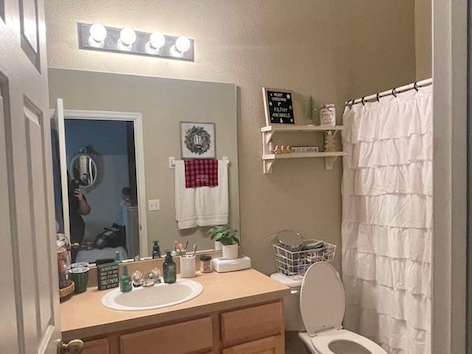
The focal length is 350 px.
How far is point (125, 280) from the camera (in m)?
1.78
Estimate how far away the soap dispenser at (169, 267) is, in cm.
189.8
